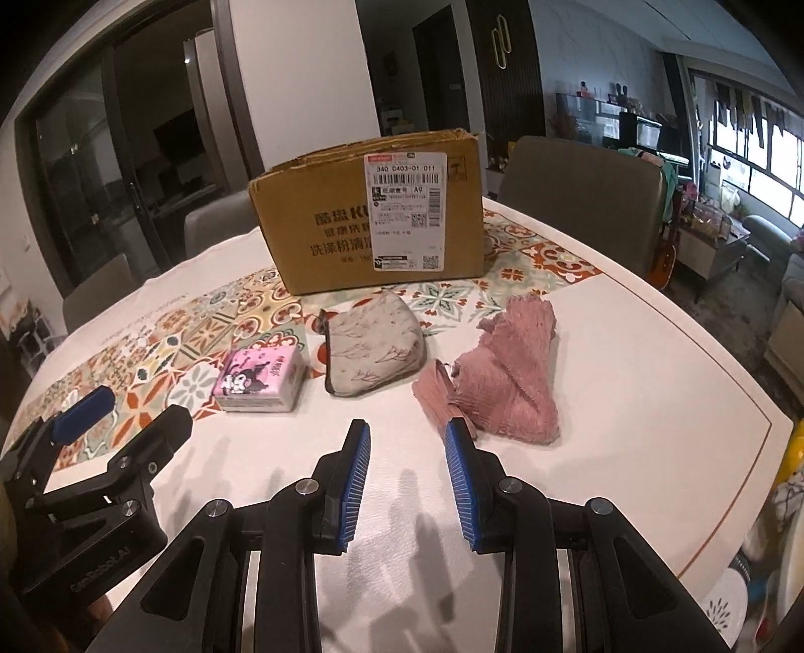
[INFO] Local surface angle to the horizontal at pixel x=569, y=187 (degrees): 64
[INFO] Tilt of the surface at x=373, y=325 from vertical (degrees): 62
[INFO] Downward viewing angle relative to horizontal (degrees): 39
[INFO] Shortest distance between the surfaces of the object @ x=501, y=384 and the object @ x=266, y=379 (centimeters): 11.9
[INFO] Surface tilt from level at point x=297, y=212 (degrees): 89
